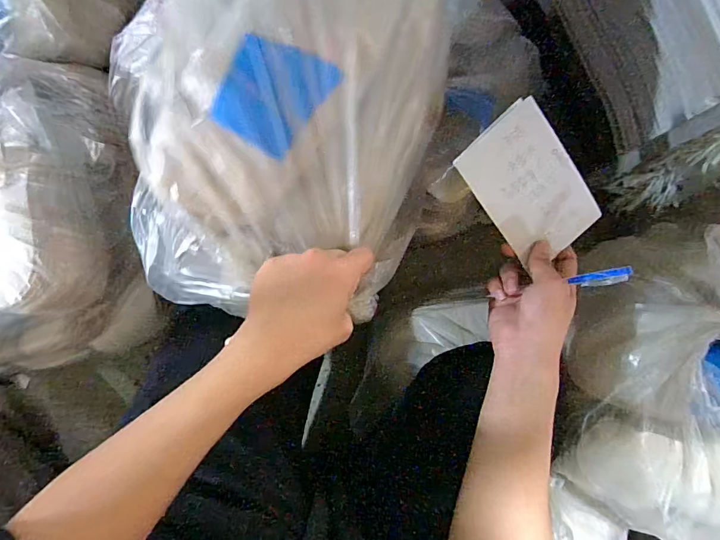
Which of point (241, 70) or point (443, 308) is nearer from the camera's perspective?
point (241, 70)

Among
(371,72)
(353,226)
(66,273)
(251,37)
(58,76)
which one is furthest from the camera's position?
(58,76)

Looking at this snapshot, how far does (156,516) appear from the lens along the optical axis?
0.296 m

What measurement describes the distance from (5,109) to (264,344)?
428 millimetres

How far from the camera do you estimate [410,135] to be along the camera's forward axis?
0.415 meters

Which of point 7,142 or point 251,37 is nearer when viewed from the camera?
point 251,37

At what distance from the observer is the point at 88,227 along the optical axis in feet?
1.620

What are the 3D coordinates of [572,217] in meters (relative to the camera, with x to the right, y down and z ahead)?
(0.225, -0.055, 0.444)

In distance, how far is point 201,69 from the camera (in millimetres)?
320

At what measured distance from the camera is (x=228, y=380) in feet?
1.053

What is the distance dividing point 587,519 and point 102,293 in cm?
67.3

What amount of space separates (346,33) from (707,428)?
0.481 metres

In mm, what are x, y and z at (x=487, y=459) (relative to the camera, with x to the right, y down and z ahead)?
(113, 167, 371)

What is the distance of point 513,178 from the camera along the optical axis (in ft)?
1.387

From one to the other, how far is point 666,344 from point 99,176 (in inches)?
26.74

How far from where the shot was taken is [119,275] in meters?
0.528

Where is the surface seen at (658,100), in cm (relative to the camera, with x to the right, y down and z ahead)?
(43.7, -24.9, 61.6)

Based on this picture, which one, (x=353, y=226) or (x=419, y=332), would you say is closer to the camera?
(x=353, y=226)

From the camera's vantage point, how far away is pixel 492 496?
36.0 cm

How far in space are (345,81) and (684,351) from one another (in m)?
0.407

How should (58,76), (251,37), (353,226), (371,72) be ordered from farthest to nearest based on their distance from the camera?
1. (58,76)
2. (353,226)
3. (371,72)
4. (251,37)

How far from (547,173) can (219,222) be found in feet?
1.071

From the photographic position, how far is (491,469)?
0.367 metres
